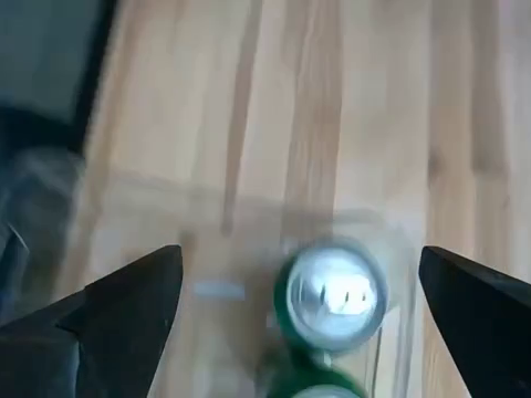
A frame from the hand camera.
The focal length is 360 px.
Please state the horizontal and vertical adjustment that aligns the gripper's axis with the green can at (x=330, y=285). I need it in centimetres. right by 2.1 centimetres, down by 5.0 centimetres
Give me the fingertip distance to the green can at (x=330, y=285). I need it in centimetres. 8.2 centimetres
